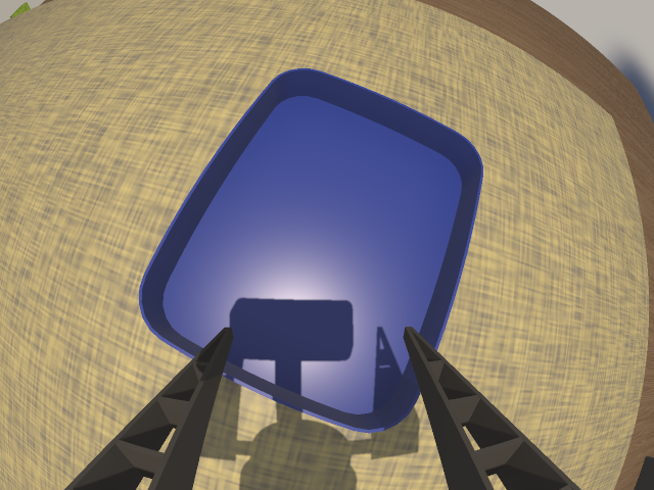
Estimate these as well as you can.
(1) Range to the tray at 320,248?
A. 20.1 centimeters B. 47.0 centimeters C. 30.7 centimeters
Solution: A.
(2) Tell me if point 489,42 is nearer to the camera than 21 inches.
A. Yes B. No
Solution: A.
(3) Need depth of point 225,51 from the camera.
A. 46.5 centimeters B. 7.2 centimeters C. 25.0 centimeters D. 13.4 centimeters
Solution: C.
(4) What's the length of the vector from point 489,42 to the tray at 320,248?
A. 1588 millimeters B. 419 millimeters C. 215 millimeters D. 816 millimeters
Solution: B.
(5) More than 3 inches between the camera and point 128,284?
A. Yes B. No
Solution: A.
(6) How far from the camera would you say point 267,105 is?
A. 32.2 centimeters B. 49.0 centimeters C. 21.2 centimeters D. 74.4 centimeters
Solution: C.
